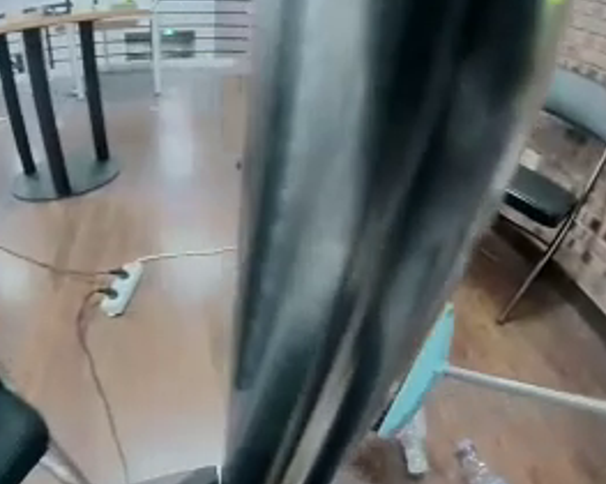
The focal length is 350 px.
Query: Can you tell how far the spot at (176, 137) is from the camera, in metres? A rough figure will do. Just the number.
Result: 2.08
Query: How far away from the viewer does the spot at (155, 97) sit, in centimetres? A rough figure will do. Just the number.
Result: 283
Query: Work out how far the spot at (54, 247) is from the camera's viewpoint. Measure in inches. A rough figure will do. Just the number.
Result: 42
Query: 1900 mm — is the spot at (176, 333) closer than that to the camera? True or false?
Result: True.
